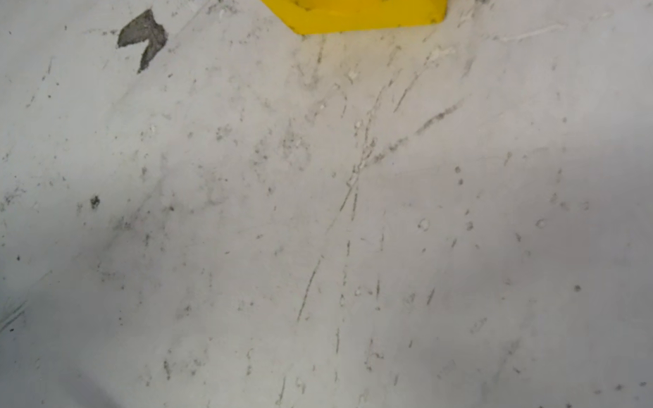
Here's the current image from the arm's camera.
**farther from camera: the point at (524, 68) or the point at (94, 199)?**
the point at (94, 199)

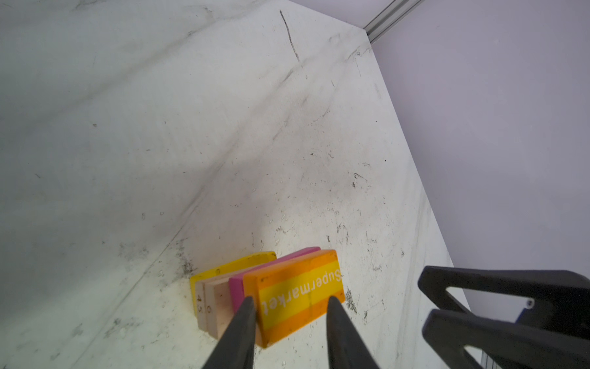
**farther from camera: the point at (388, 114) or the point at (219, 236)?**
the point at (388, 114)

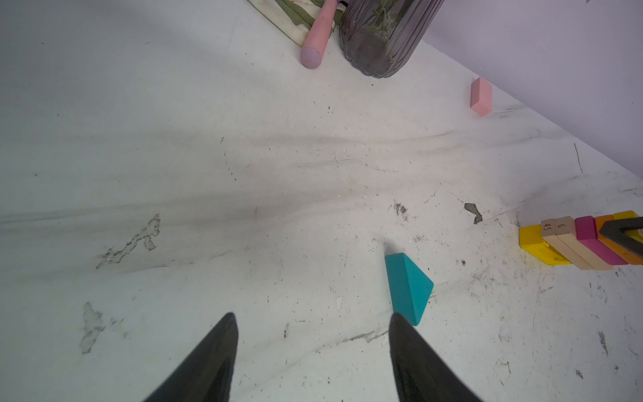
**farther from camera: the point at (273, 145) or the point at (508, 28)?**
the point at (508, 28)

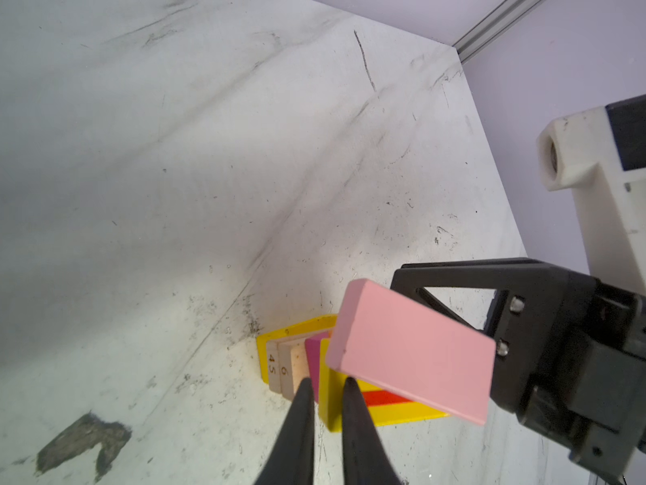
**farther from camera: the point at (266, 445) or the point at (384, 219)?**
the point at (384, 219)

